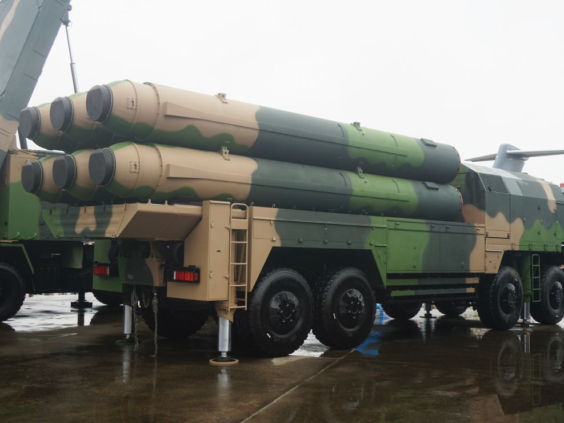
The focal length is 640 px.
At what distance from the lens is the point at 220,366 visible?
7271 mm

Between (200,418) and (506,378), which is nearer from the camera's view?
(200,418)

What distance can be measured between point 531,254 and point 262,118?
6.56 metres

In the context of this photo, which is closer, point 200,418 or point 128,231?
point 200,418

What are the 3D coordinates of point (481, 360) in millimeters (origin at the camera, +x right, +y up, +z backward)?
(2478, -1857, -7900)

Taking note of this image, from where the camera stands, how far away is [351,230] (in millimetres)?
8669

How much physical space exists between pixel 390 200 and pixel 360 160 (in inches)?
30.0

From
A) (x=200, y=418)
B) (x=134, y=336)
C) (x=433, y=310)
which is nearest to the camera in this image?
(x=200, y=418)

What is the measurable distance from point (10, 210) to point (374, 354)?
7166 millimetres

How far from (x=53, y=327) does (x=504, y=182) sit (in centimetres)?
843

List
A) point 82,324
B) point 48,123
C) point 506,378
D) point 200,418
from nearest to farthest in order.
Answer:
1. point 200,418
2. point 506,378
3. point 48,123
4. point 82,324

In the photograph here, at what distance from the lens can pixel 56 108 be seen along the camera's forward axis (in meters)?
7.55

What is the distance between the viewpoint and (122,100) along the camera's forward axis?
710 centimetres

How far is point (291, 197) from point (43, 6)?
266 inches

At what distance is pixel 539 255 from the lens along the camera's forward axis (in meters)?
12.2

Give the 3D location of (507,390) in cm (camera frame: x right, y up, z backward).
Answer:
(219, -174, -617)

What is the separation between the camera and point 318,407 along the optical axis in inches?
213

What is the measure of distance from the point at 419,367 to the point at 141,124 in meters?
4.22

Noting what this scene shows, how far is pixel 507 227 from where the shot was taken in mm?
11366

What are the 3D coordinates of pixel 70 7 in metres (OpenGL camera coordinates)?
(-4.04, 3.90, -12.25)

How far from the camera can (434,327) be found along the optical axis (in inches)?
465

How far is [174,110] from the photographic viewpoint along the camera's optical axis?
24.2 ft
